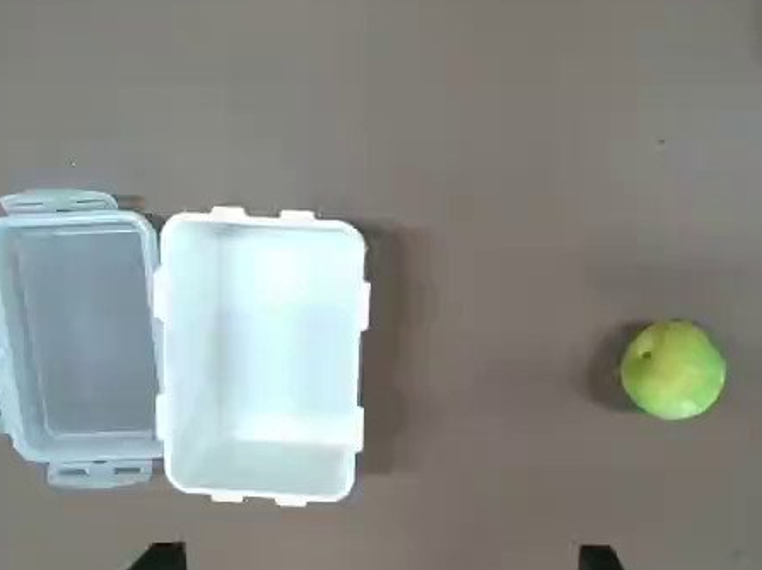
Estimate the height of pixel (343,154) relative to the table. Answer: Around 0.0 cm.
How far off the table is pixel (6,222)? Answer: Around 2.1 cm.
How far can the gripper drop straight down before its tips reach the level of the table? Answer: Around 44.6 cm.
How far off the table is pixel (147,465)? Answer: Around 1.6 cm.
